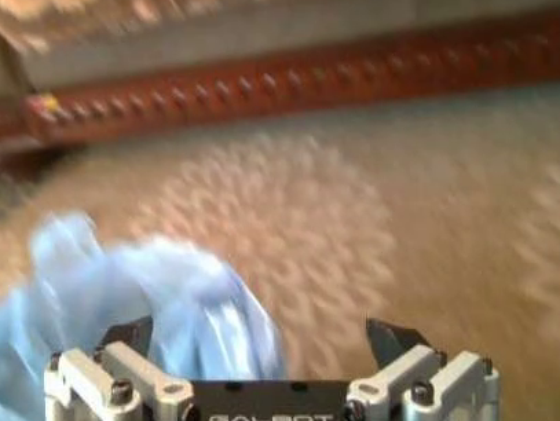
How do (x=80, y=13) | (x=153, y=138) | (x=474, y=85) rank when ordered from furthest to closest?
(x=153, y=138) → (x=474, y=85) → (x=80, y=13)

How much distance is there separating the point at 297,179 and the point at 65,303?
0.524m

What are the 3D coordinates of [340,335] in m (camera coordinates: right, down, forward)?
(0.076, 0.121, 0.600)

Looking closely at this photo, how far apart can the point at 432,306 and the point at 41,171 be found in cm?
80.6

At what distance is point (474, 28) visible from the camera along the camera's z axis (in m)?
0.675

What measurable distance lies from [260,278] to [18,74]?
52.7cm

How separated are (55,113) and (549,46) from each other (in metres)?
0.810

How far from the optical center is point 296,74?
717mm

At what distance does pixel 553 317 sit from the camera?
57.3cm

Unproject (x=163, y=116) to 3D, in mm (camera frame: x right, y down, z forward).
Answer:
(-207, -125, 770)

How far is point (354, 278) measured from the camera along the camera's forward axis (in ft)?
2.129

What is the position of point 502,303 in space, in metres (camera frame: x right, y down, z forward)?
(0.275, 0.086, 0.593)

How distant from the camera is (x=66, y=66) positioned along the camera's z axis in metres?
0.748

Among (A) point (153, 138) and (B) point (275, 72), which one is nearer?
(B) point (275, 72)

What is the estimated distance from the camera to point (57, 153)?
0.964m

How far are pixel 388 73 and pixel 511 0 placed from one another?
177mm

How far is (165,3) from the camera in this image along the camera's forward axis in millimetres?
590

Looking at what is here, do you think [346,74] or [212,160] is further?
[212,160]

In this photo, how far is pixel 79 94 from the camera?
76.8 centimetres

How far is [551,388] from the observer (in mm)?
526

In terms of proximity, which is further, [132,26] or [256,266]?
[256,266]

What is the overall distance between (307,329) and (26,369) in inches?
15.03

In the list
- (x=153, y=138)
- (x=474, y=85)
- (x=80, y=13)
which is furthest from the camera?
(x=153, y=138)
